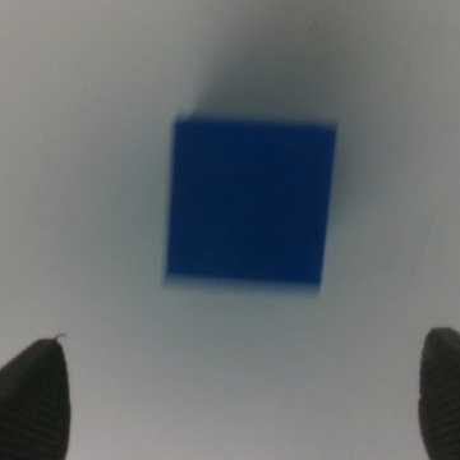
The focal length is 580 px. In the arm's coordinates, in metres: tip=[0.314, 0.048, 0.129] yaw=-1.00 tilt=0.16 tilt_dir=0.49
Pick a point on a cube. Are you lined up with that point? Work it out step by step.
Cube: pixel (251, 203)
Where the gripper would land: (234, 293)
Error right in the picture ≈ 0.006 m
Error up in the picture ≈ 0.028 m
Picture right, in the arm's axes = (cos(yaw), sin(yaw)) = (cos(-1.00), sin(-1.00)) = (0.540, -0.841)
Picture up, in the arm's axes = (-sin(yaw), cos(yaw)) = (0.841, 0.540)
Move = error right * picture right + error up * picture up = 0.006 * (0.540, -0.841) + 0.028 * (0.841, 0.540) = (0.027, 0.010) m
Target = tip + move = (0.314, 0.048) + (0.027, 0.010) = (0.341, 0.058) m
Distance to move = sqrt(0.027^2 + 0.010^2) = 0.029 m
Lined up (within 0.02 m)? 0.029 >= 0.02, so no
